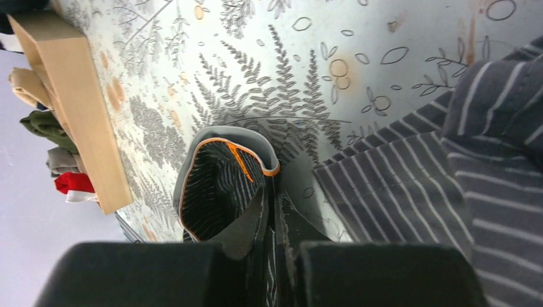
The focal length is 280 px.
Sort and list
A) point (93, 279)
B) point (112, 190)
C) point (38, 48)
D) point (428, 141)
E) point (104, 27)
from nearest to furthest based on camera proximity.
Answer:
1. point (93, 279)
2. point (428, 141)
3. point (104, 27)
4. point (38, 48)
5. point (112, 190)

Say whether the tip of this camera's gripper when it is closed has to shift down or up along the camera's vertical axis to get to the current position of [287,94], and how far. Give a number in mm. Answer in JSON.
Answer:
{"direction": "up", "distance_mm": 51}

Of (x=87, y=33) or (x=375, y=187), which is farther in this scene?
(x=87, y=33)

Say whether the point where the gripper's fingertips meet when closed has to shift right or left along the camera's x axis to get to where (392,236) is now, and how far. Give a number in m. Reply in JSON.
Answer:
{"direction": "right", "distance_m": 0.054}

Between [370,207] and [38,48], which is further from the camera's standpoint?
[38,48]

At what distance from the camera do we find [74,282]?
3.1cm

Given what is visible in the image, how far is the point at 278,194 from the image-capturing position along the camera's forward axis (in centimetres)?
12.7

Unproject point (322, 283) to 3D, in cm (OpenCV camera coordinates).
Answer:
(0.5, 1.4, 3.1)

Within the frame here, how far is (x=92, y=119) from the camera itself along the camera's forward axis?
0.407 m

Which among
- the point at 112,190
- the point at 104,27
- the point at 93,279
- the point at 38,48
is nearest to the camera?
the point at 93,279

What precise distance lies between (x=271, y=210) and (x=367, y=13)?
0.087m

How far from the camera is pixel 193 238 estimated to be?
0.196m

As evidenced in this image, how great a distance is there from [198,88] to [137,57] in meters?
0.103

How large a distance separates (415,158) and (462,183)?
0.037m

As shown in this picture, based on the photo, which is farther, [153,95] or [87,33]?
[87,33]

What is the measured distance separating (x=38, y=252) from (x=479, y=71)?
0.928m

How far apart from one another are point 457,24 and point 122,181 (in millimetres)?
536

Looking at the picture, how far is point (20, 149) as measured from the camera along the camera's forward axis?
0.630m

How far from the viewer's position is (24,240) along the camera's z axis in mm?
662

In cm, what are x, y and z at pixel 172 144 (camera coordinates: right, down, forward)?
(-10.6, -1.3, 28.7)

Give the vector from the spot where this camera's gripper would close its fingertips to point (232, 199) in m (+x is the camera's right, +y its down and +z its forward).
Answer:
(-0.031, 0.014, 0.060)

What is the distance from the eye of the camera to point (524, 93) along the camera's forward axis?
6.4 centimetres

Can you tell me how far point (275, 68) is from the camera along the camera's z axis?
0.147 m

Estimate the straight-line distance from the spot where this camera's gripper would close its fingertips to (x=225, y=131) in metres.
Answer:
0.047

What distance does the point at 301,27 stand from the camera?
0.413 ft

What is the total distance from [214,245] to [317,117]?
0.113 m

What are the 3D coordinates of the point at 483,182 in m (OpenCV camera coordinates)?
(0.052, 0.006, 0.068)
